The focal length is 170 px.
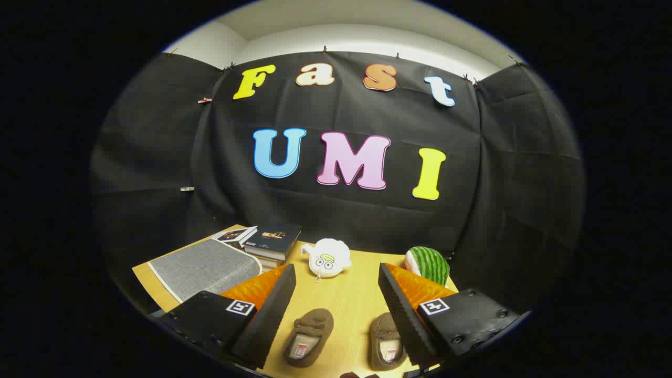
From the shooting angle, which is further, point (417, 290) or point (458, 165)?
point (458, 165)

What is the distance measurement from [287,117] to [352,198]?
0.63m

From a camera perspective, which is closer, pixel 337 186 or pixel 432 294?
pixel 432 294

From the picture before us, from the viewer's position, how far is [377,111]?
80.4 cm

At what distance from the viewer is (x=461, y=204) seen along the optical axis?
34.12 inches

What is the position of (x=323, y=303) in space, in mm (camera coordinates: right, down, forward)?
(-49, 363, 413)

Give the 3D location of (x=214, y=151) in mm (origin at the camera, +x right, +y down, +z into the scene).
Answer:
(-834, -337, 883)

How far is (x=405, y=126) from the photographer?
0.81m

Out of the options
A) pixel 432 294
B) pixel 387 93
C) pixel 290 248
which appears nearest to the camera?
pixel 432 294

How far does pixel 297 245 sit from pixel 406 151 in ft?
2.54

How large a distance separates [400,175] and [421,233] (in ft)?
1.37

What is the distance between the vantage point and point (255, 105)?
2.721ft

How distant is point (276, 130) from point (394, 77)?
78.5 centimetres

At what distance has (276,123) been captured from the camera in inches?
33.36

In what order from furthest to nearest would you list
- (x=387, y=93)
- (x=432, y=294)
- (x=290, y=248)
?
(x=387, y=93), (x=290, y=248), (x=432, y=294)

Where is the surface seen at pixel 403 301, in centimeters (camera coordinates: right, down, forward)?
(3.7, 7.1, 7.8)

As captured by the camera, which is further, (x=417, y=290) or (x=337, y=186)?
(x=337, y=186)

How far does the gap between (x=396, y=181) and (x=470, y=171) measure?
1.688ft

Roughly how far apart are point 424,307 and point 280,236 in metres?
0.63

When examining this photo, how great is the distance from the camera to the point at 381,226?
91.7 centimetres

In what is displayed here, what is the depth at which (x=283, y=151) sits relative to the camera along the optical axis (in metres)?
0.88

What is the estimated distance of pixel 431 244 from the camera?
925 mm

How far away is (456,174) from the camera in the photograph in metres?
0.84
